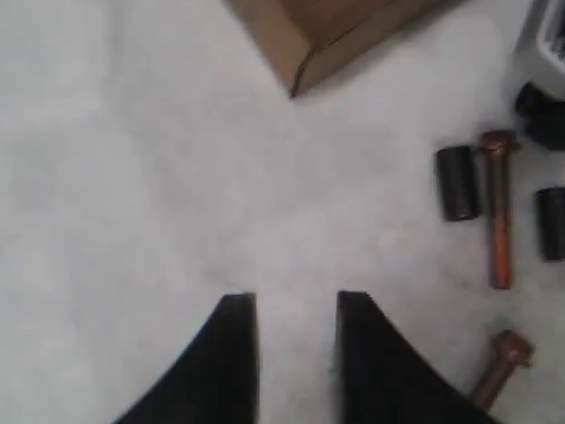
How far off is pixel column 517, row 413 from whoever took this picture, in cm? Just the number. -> 27.6
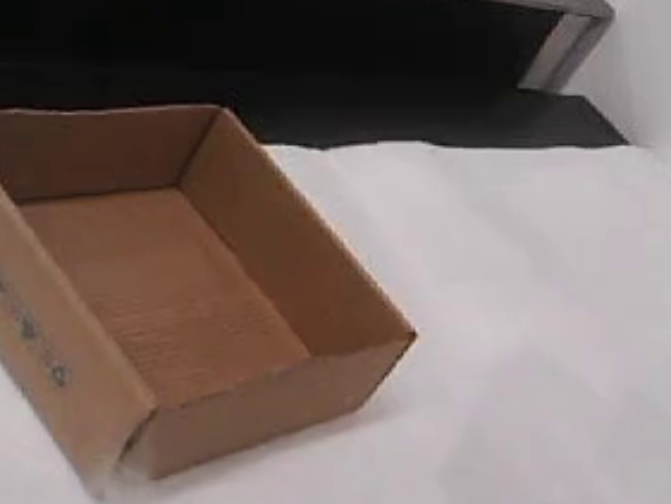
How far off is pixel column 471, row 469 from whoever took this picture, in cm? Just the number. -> 52.2
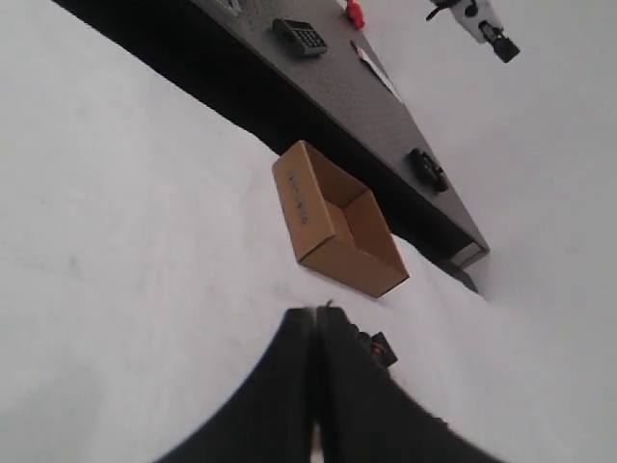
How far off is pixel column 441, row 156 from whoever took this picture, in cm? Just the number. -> 120.6
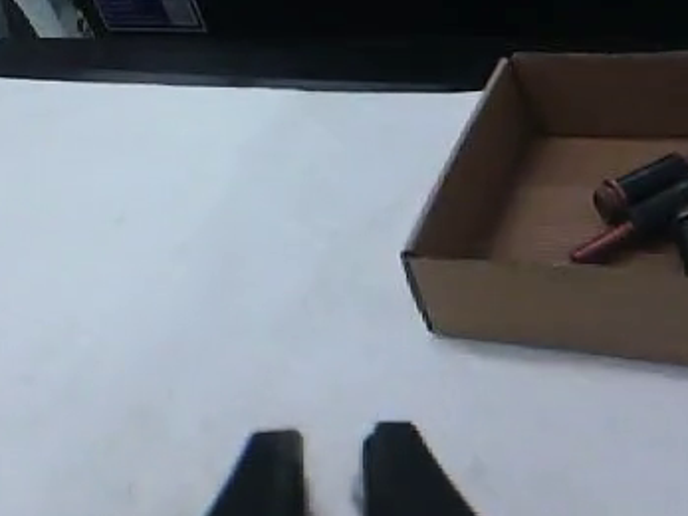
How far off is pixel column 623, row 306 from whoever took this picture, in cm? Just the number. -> 37.0
